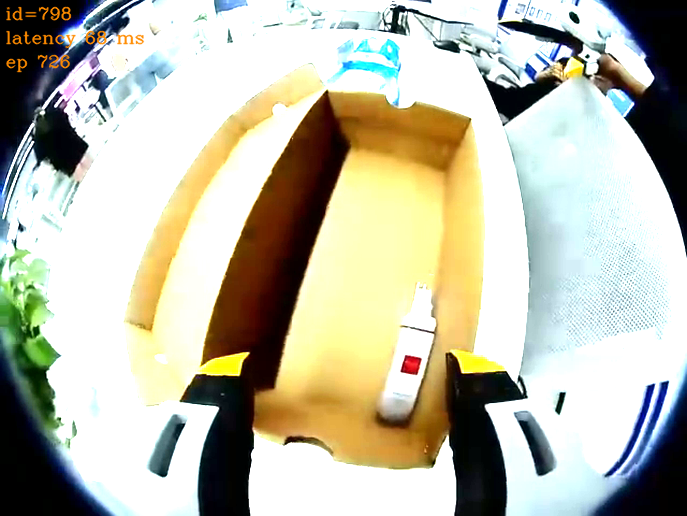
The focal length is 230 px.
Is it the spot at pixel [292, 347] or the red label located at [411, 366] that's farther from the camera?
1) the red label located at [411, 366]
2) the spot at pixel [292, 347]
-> 2) the spot at pixel [292, 347]
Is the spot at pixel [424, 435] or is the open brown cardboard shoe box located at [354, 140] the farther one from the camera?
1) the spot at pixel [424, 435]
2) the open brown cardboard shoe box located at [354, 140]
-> 2) the open brown cardboard shoe box located at [354, 140]
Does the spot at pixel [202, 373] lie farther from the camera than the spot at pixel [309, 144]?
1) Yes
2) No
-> 2) No
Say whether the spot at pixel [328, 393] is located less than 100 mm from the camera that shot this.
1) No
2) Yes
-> 1) No
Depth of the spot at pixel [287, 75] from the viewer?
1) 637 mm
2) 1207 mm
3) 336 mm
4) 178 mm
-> 4) 178 mm
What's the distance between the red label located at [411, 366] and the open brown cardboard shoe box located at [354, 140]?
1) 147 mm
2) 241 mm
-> 2) 241 mm
